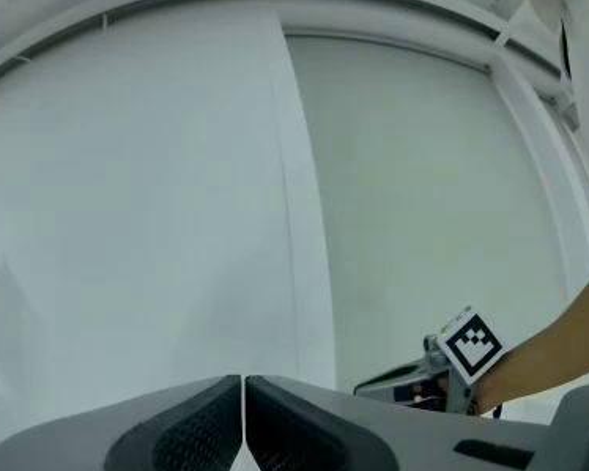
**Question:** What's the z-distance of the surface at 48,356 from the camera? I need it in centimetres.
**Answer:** Its depth is about 40.6 centimetres.

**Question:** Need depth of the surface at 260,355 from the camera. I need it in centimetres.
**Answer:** It's about 52.9 centimetres away.

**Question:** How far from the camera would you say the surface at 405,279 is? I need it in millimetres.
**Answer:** The camera is 805 millimetres from the surface at 405,279.

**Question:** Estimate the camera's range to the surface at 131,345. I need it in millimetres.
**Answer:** About 476 millimetres from the camera.

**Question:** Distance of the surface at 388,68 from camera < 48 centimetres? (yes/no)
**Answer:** No

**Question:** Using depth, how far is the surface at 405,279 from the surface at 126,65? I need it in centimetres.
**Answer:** roughly 143.1 centimetres

